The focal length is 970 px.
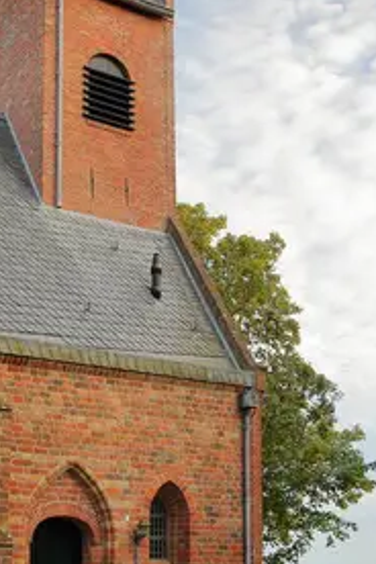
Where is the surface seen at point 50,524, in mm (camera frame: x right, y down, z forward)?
(-2668, 4669, 18486)

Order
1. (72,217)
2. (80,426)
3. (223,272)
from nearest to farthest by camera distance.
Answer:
(80,426) → (72,217) → (223,272)

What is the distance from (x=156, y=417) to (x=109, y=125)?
26.9 ft

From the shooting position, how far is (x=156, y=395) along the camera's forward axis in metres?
19.9

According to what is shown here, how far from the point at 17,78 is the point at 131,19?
3402mm

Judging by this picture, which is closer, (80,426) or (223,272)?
(80,426)

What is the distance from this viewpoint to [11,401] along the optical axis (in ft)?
58.4

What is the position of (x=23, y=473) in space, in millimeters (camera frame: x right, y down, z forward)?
(-3025, 3514, 17729)

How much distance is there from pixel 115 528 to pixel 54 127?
9.72 metres

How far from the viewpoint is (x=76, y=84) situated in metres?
24.1

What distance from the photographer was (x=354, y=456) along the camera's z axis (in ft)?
95.7

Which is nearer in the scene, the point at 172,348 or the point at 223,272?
the point at 172,348

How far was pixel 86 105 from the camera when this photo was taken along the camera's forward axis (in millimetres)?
24198

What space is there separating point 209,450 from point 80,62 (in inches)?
401

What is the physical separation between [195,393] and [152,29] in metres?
10.6

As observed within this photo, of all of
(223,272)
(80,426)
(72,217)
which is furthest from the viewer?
(223,272)

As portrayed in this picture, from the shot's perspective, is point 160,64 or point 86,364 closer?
point 86,364

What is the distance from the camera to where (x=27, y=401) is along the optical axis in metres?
18.0

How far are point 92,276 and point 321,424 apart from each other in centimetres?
1119

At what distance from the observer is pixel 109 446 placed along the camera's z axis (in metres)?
18.9

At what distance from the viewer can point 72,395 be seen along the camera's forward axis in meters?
18.6

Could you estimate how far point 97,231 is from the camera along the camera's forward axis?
22.9 m

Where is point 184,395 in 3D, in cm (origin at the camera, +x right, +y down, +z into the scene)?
(-7, 239, 2032)
